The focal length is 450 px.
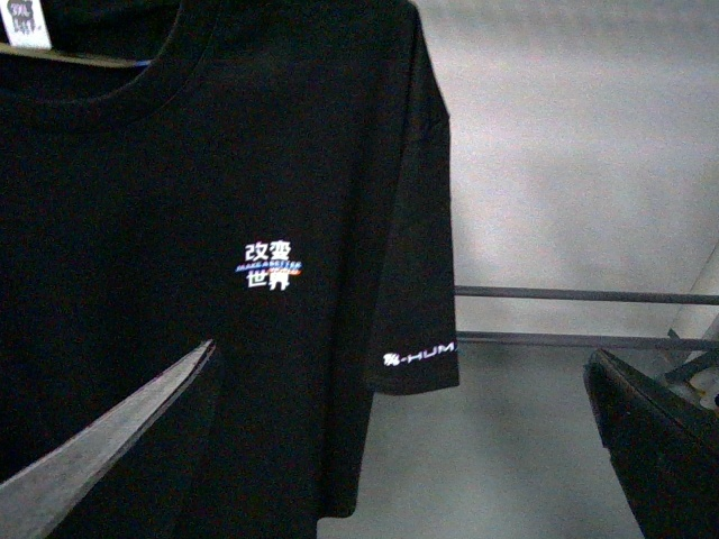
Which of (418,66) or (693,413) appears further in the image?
(418,66)

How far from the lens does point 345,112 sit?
0.319m

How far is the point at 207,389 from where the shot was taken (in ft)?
0.301

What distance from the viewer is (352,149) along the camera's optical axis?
336mm

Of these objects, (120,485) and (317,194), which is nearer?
(120,485)

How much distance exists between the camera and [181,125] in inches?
11.29

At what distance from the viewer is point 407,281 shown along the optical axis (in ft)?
1.194

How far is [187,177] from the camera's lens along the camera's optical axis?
30.7cm

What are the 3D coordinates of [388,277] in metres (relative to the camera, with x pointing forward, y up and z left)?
(0.364, -0.002, -0.024)

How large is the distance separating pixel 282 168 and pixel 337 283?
11.1 centimetres

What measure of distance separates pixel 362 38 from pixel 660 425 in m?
0.294

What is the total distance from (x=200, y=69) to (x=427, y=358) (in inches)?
10.79

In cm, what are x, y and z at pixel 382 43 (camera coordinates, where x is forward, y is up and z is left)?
(30.6, 16.0, -1.6)

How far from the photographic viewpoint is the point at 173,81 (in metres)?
0.273

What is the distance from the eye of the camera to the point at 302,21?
0.942 feet

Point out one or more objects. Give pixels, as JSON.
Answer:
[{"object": "T-shirt", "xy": [224, 224]}]

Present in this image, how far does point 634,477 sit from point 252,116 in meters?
0.283

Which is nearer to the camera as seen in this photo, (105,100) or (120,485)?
(120,485)
